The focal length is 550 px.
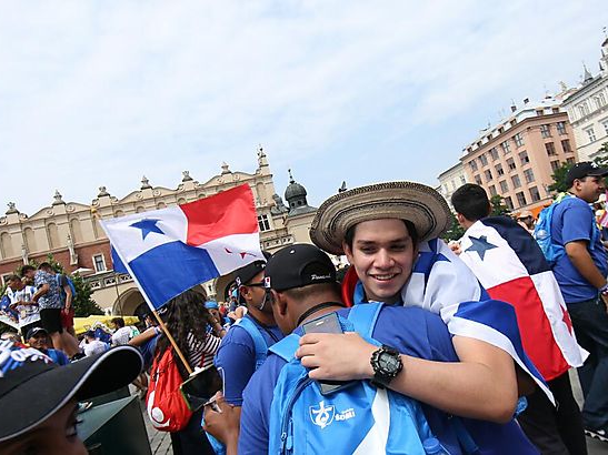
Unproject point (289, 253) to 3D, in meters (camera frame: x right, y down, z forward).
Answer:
(-0.06, 0.10, 2.17)

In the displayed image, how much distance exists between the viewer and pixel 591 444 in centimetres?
454

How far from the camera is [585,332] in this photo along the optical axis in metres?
4.55

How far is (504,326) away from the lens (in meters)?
1.73

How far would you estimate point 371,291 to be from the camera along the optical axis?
83.2 inches

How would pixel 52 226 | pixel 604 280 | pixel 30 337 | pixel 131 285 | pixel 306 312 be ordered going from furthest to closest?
pixel 52 226, pixel 131 285, pixel 30 337, pixel 604 280, pixel 306 312

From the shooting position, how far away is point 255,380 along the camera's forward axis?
1.91 meters

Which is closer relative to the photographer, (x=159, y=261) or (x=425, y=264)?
(x=425, y=264)

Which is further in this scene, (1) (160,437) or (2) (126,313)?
(2) (126,313)

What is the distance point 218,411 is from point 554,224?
3.45m

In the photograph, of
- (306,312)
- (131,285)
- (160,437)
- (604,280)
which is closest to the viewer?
(306,312)

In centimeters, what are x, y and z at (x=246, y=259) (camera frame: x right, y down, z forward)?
(-47, 26, 456)

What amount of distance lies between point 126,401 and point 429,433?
2.80 metres

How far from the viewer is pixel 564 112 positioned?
78127mm

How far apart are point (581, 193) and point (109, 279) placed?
170 ft

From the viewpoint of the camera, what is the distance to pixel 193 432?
12.9 feet

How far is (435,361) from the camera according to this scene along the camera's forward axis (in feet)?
5.36

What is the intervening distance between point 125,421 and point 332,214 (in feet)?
7.23

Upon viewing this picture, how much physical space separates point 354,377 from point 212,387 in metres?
2.20

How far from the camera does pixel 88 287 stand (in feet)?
151

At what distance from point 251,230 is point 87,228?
62920 millimetres

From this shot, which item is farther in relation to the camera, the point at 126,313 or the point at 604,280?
the point at 126,313

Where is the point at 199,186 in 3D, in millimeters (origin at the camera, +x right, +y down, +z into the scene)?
(-12598, -4893, 66877)
